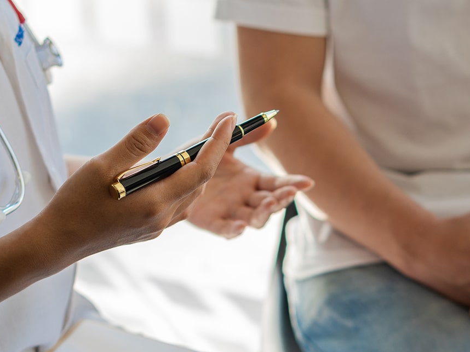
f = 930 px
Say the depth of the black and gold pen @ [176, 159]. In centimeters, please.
61.4 centimeters
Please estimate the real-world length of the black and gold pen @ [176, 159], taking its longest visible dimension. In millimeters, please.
119 millimeters
